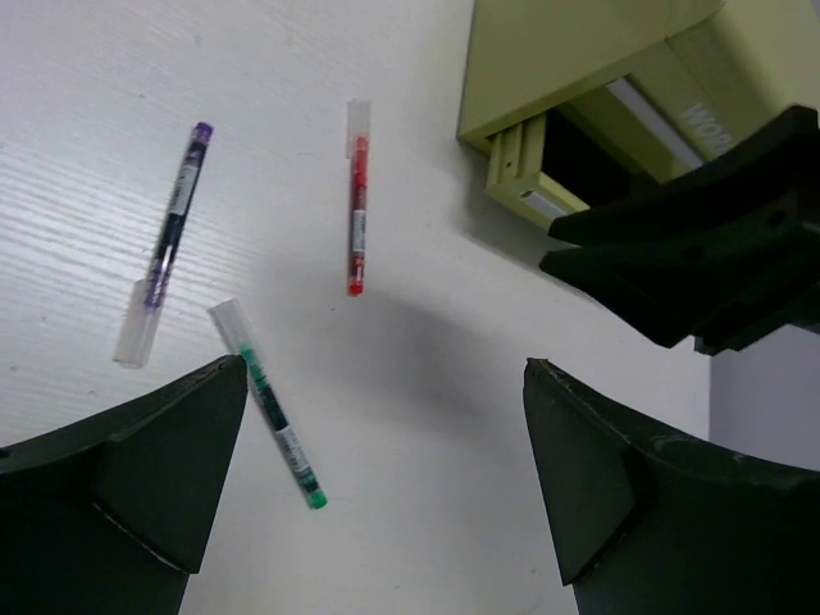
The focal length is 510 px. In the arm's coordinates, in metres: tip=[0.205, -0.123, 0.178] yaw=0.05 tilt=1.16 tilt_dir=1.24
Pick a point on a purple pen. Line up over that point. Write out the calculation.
Purple pen: at (167, 237)
Where the gripper would land: (192, 371)
Offset right in the image ≈ -0.019 m
Offset up in the image ≈ 0.072 m
Image right, in the arm's axes = (cos(yaw), sin(yaw)) = (cos(0.05), sin(0.05)) = (0.999, 0.050)
Image up, in the arm's axes = (-sin(yaw), cos(yaw)) = (-0.050, 0.999)
Move = offset right × image right + offset up × image up = -0.019 × (0.999, 0.050) + 0.072 × (-0.050, 0.999) = (-0.023, 0.071) m
New position = tip + move = (0.205, -0.123) + (-0.023, 0.071) = (0.182, -0.052) m
Length of the move = √((-0.023)² + 0.071²) = 0.075 m
Lined up to begin with (within 0.02 m)? 0.075 ≥ 0.02, so no
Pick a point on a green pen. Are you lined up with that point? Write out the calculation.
Green pen: at (272, 408)
Where the gripper would land: (192, 371)
Offset right in the image ≈ 0.045 m
Offset up in the image ≈ -0.021 m
Image right, in the arm's axes = (cos(yaw), sin(yaw)) = (cos(0.05), sin(0.05)) = (0.999, 0.050)
Image up, in the arm's axes = (-sin(yaw), cos(yaw)) = (-0.050, 0.999)
Move = offset right × image right + offset up × image up = 0.045 × (0.999, 0.050) + (-0.021) × (-0.050, 0.999) = (0.046, -0.019) m
New position = tip + move = (0.205, -0.123) + (0.046, -0.019) = (0.251, -0.142) m
Length of the move = √(0.046² + (-0.019)²) = 0.050 m
Lined up (within 0.02 m)? 0.050 ≥ 0.02, so no
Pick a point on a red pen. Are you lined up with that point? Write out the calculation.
Red pen: at (358, 205)
Where the gripper would land: (192, 371)
Offset right in the image ≈ 0.103 m
Offset up in the image ≈ 0.117 m
Image right, in the arm's axes = (cos(yaw), sin(yaw)) = (cos(0.05), sin(0.05)) = (0.999, 0.050)
Image up, in the arm's axes = (-sin(yaw), cos(yaw)) = (-0.050, 0.999)
Move = offset right × image right + offset up × image up = 0.103 × (0.999, 0.050) + 0.117 × (-0.050, 0.999) = (0.097, 0.122) m
New position = tip + move = (0.205, -0.123) + (0.097, 0.122) = (0.302, -0.001) m
Length of the move = √(0.097² + 0.122²) = 0.156 m
Lined up (within 0.02 m)? 0.156 ≥ 0.02, so no
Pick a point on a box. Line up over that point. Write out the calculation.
Box: at (577, 64)
Where the gripper would land: (192, 371)
Offset right in the image ≈ 0.204 m
Offset up in the image ≈ 0.211 m
Image right, in the arm's axes = (cos(yaw), sin(yaw)) = (cos(0.05), sin(0.05)) = (0.999, 0.050)
Image up, in the arm's axes = (-sin(yaw), cos(yaw)) = (-0.050, 0.999)
Move = offset right × image right + offset up × image up = 0.204 × (0.999, 0.050) + 0.211 × (-0.050, 0.999) = (0.193, 0.221) m
New position = tip + move = (0.205, -0.123) + (0.193, 0.221) = (0.398, 0.098) m
Length of the move = √(0.193² + 0.221²) = 0.293 m
Lined up to begin with (within 0.02 m)? 0.293 ≥ 0.02, so no
